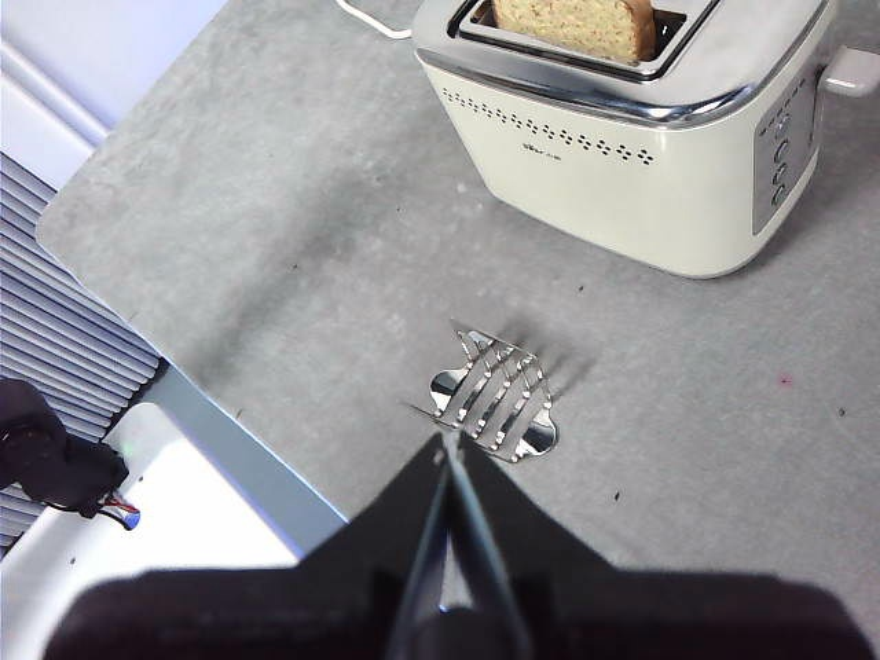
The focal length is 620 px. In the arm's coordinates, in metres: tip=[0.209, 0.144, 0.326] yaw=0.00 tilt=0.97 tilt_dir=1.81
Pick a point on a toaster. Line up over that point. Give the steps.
Toaster: at (674, 158)
Going straight down, the gripper lands at: (619, 640)
Gap right in the picture ≈ 0.074 m
Gap up in the picture ≈ 0.215 m
Picture right, in the arm's axes = (cos(yaw), sin(yaw)) = (cos(0.00), sin(0.00)) = (1.000, 0.000)
Picture up, in the arm's axes = (-sin(yaw), cos(yaw)) = (0.000, 1.000)
Move = gap right × picture right + gap up × picture up = 0.074 × (1.000, 0.000) + 0.215 × (0.000, 1.000) = (0.074, 0.215) m
Target = tip + move = (0.209, 0.144) + (0.074, 0.215) = (0.283, 0.359) m
Length of the move = √(0.074² + 0.215²) = 0.227 m
Lined up to begin with (within 0.02 m)? 0.227 ≥ 0.02, so no
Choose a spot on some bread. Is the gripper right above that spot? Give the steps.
Bread: at (602, 28)
Going straight down, the gripper lands at: (619, 640)
Gap right in the picture ≈ 0.050 m (measured in the arm's xy plane; from this camera angle, the point appears left of the landing spot)
Gap up in the picture ≈ 0.291 m
Picture right, in the arm's axes = (cos(yaw), sin(yaw)) = (cos(0.00), sin(0.00)) = (1.000, 0.000)
Picture up, in the arm's axes = (-sin(yaw), cos(yaw)) = (0.000, 1.000)
Move = gap right × picture right + gap up × picture up = 0.050 × (1.000, 0.000) + 0.291 × (0.000, 1.000) = (0.050, 0.291) m
Target = tip + move = (0.209, 0.144) + (0.050, 0.291) = (0.259, 0.435) m
Length of the move = √(0.050² + 0.291²) = 0.295 m
Lined up (within 0.02 m)? 0.295 ≥ 0.02, so no
